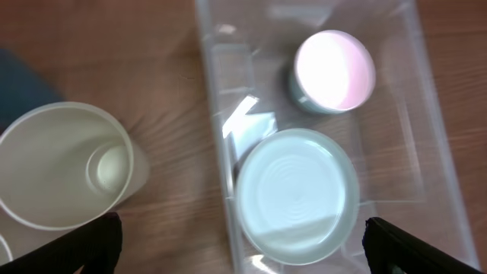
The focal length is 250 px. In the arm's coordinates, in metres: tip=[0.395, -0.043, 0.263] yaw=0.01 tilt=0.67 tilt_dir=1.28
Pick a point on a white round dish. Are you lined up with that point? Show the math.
White round dish: at (298, 194)
Going straight down, the gripper lands at: (200, 193)
Offset right in the picture ~ 0.143 m
Offset up in the picture ~ -0.001 m
Picture right, in the arm's axes = (cos(yaw), sin(yaw)) = (cos(0.01), sin(0.01)) = (1.000, 0.010)
Picture up, in the arm's axes = (-sin(yaw), cos(yaw)) = (-0.010, 1.000)
Move = offset right * picture right + offset up * picture up = 0.143 * (1.000, 0.010) + (-0.001) * (-0.010, 1.000) = (0.143, 0.000) m
New position = tip + move = (0.395, -0.043) + (0.143, 0.000) = (0.538, -0.043) m
Distance to move = sqrt(0.143**2 + 0.000**2) = 0.143 m
Lined up (within 0.02 m)? 0.143 >= 0.02, so no
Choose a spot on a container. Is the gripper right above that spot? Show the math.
Container: at (374, 139)
Going straight down, the gripper lands at: (200, 193)
Offset right in the picture ~ 0.300 m
Offset up in the picture ~ 0.091 m
Picture right, in the arm's axes = (cos(yaw), sin(yaw)) = (cos(0.01), sin(0.01)) = (1.000, 0.010)
Picture up, in the arm's axes = (-sin(yaw), cos(yaw)) = (-0.010, 1.000)
Move = offset right * picture right + offset up * picture up = 0.300 * (1.000, 0.010) + 0.091 * (-0.010, 1.000) = (0.299, 0.094) m
New position = tip + move = (0.395, -0.043) + (0.299, 0.094) = (0.694, 0.051) m
Distance to move = sqrt(0.299**2 + 0.094**2) = 0.313 m
Lined up (within 0.02 m)? 0.313 >= 0.02, so no
